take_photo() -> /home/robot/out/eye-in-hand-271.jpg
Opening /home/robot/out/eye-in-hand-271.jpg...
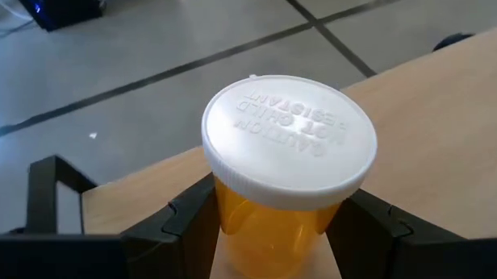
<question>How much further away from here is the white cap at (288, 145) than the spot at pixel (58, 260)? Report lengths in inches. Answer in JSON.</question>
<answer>{"answer_in": 1.1}</answer>
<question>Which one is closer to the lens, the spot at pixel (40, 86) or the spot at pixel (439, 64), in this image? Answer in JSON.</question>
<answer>{"answer": "spot at pixel (439, 64)"}</answer>
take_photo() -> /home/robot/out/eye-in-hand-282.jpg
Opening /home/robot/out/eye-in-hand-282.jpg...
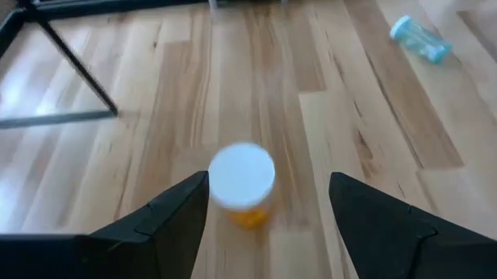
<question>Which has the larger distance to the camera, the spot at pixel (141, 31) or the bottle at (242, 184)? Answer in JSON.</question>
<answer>{"answer": "spot at pixel (141, 31)"}</answer>
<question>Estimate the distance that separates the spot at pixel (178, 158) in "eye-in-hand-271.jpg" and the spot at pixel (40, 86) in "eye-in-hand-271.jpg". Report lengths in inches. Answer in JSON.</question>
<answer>{"answer_in": 86.1}</answer>
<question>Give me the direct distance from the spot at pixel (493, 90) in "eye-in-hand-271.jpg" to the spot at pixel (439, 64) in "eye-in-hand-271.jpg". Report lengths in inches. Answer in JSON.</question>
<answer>{"answer_in": 1.3}</answer>
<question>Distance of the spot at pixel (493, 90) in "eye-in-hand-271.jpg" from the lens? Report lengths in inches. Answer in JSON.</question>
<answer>{"answer_in": 6.2}</answer>
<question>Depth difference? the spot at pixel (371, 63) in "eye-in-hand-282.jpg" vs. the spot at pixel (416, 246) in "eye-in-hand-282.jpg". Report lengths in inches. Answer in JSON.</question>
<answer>{"answer_in": 9.5}</answer>
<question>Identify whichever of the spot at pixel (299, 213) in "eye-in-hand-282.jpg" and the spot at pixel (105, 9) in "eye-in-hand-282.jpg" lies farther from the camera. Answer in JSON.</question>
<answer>{"answer": "spot at pixel (105, 9) in \"eye-in-hand-282.jpg\""}</answer>
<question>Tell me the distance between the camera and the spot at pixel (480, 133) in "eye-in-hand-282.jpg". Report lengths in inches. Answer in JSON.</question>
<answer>{"answer_in": 9.5}</answer>
